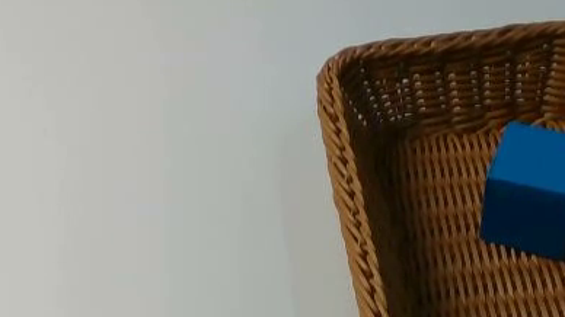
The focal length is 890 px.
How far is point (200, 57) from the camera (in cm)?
66.7
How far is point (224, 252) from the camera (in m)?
0.536
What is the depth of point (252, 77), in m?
0.649
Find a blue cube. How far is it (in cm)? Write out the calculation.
Pixel: (539, 165)
Endpoints: (519, 248), (548, 130)
Size in pixels = sqrt((548 - 519)^2 + (248 - 130)^2) = 122 px
True size: about 6.8 cm
Distance from the camera = focal length * true size / size in pixels = 890 * 6.8 / 122 = 49.6 cm
